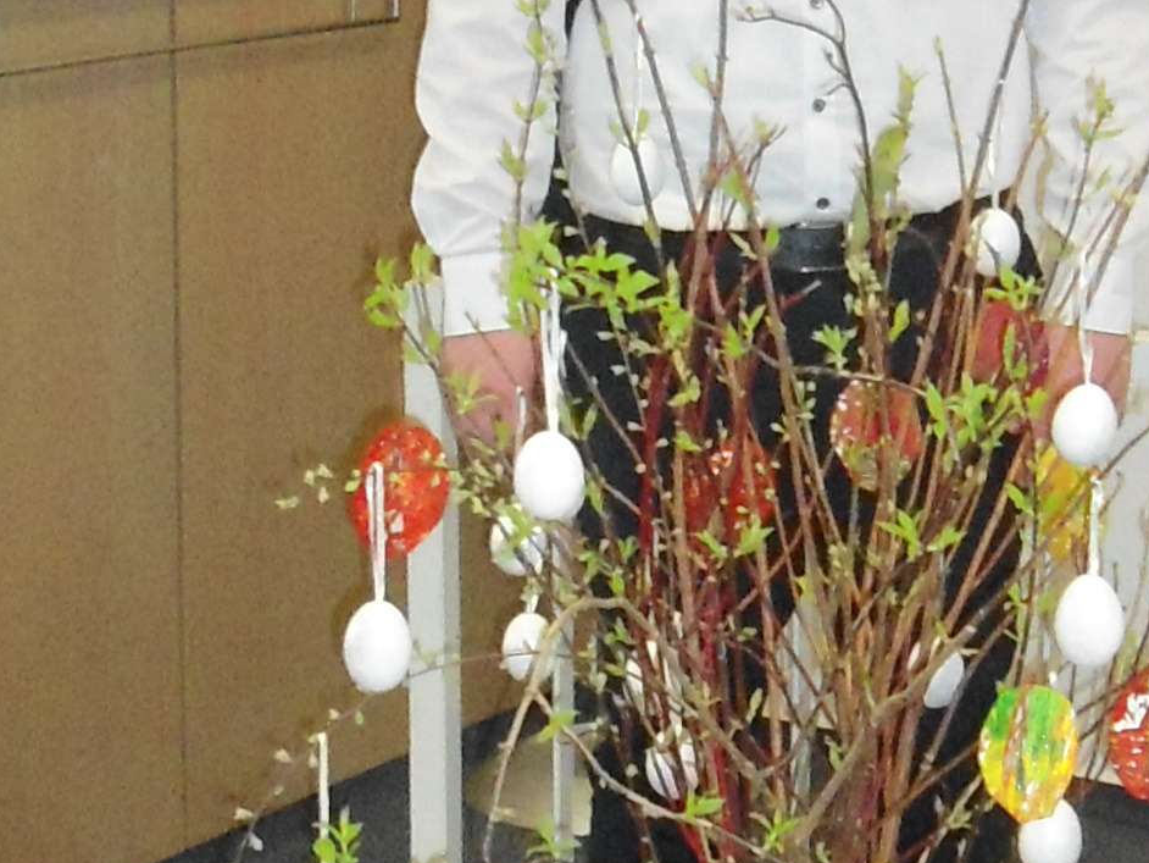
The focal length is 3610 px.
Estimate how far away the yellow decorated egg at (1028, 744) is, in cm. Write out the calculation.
Edge pixels: (1028, 682), (1028, 821)
Actual size ≈ 8.2 cm
Size in pixels = 821 − 682 = 139 px
Depth = focal length × actual size / size in pixels = 3610 × 8.2 / 139 = 213.0 cm
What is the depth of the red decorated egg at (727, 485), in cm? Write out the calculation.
Edge pixels: (734, 428), (734, 556)
Actual size ≈ 8.2 cm
Size in pixels = 556 − 428 = 128 px
Depth = focal length × actual size / size in pixels = 3610 × 8.2 / 128 = 231.3 cm
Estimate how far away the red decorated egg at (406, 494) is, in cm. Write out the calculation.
Edge pixels: (399, 414), (399, 556)
Actual size ≈ 9.2 cm
Size in pixels = 556 − 414 = 142 px
Depth = focal length × actual size / size in pixels = 3610 × 9.2 / 142 = 233.9 cm
